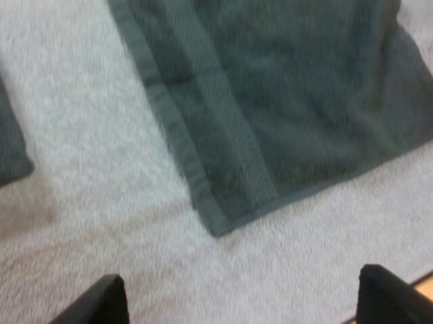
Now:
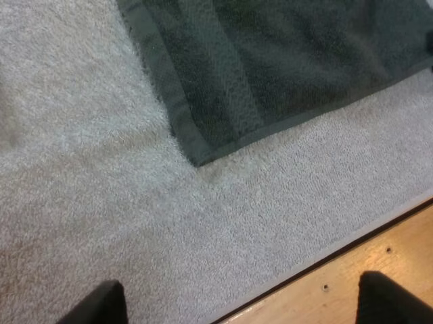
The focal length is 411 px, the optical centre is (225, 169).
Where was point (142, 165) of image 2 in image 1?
[166, 237]
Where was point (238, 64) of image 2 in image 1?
[254, 141]
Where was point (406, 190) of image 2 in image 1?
[420, 258]
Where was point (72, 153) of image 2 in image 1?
[103, 228]
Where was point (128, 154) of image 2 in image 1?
[153, 228]
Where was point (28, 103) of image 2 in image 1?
[64, 183]
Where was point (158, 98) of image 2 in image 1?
[181, 174]
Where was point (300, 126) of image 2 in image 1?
[314, 197]
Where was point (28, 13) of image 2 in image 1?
[66, 102]
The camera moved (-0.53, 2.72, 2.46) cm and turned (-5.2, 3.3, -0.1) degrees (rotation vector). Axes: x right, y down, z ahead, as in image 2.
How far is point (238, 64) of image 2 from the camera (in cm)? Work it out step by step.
Same point in image 1: (254, 141)
Lens distortion: small
Without the rotation = (254, 141) rotated by (5.2, -3.3, 0.1) degrees = (231, 103)
Shift in y = 103 - 64 = 39 px
Pixels from centre = 103 - 169 = -66 px
Depth = (focal length * move down - pixels from centre * move ahead) / shift = (411 * 2.72 - (-66) * 2.46) / 39 = (1117.92 - (-162.36)) / 39 = 1280.28 / 39 = 32.8 cm
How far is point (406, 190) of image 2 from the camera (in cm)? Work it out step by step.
Same point in image 1: (420, 258)
Lens distortion: small
Without the rotation = (420, 258) rotated by (5.2, -3.3, 0.1) degrees = (389, 218)
Shift in y = 218 - 190 = 28 px
Pixels from centre = 218 - 169 = 49 px
Depth = (focal length * move down - pixels from centre * move ahead) / shift = (411 * 2.72 - 49 * 2.46) / 28 = (1117.92 - 120.54) / 28 = 997.38 / 28 = 35.6 cm
